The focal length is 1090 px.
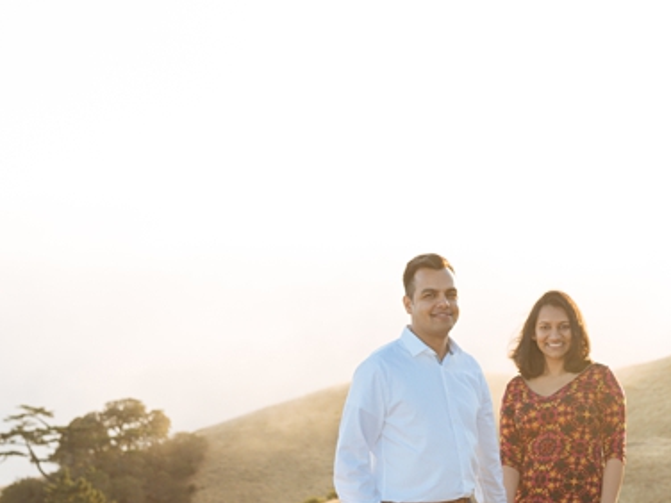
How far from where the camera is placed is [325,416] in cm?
5601

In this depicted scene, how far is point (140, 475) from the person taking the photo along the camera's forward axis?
4809 centimetres

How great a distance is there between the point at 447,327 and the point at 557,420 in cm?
80

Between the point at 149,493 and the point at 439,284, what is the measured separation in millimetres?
44963

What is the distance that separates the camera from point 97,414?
50.7 m

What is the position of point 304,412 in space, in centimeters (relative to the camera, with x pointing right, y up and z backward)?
(-150, -839, -5675)

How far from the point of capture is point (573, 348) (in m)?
5.45

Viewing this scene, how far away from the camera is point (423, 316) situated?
501 cm

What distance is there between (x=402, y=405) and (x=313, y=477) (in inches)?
1789

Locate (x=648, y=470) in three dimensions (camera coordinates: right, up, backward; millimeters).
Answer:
(7102, -4992, -23861)

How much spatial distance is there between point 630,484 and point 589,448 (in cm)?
1936

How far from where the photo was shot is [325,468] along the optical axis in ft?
161

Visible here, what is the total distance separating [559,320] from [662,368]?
3841 cm

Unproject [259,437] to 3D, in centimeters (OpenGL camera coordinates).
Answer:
(-354, -905, -5334)

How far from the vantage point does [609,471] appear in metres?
5.17

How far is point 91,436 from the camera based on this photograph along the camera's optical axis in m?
49.9

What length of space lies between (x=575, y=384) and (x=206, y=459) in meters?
47.0

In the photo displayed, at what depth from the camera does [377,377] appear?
16.0 feet
